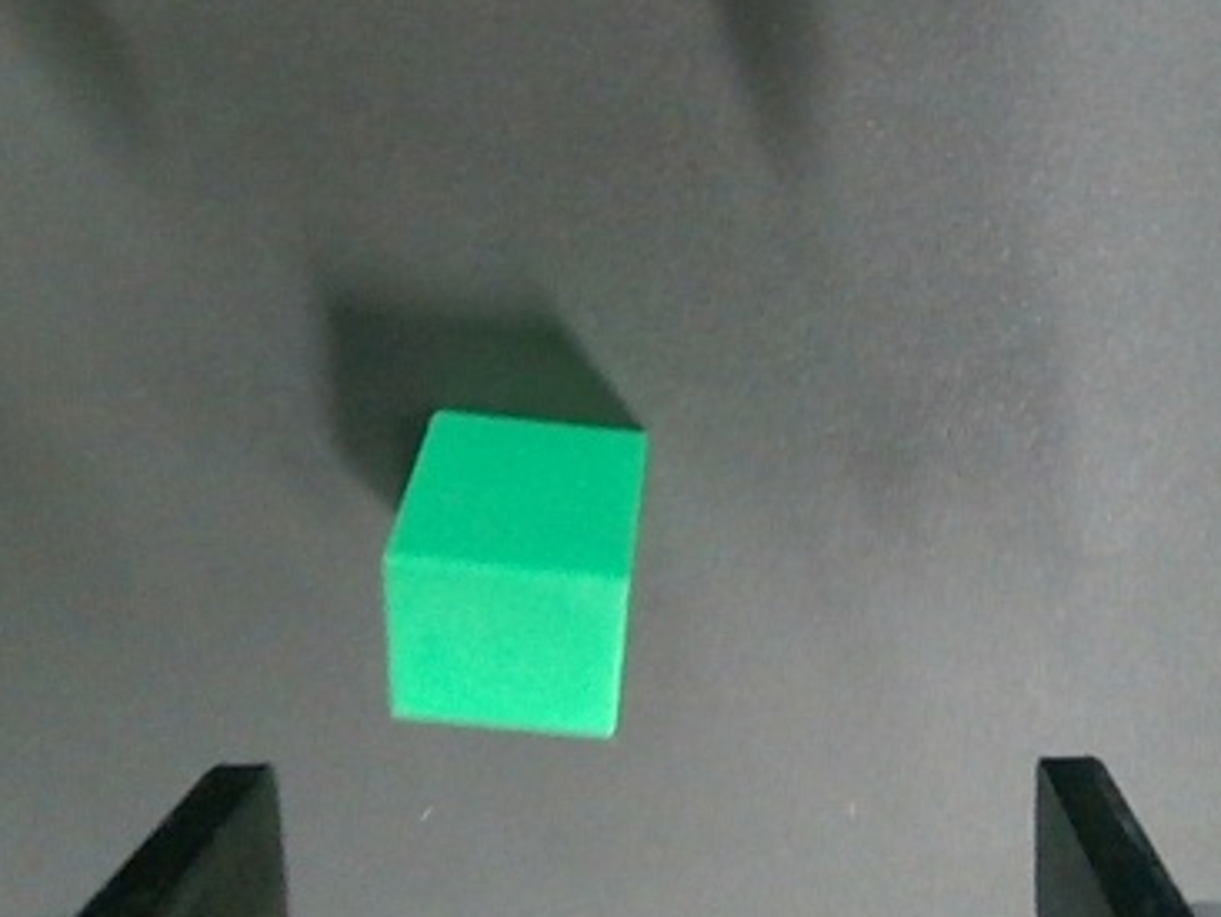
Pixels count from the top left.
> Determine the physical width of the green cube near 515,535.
About 0.035 meters.
